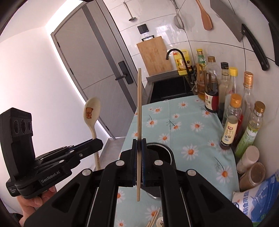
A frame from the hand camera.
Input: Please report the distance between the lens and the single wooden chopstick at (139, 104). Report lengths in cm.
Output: 12.6
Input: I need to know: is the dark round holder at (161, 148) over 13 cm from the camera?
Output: yes
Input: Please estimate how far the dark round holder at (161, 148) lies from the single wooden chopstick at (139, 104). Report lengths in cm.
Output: 14.4
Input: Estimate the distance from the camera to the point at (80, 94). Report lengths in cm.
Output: 142.9
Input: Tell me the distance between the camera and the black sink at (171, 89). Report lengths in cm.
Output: 101.5
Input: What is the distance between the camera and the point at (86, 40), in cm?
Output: 90.9
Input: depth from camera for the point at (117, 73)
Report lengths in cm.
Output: 114.9
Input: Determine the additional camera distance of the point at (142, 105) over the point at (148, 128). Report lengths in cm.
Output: 20.8
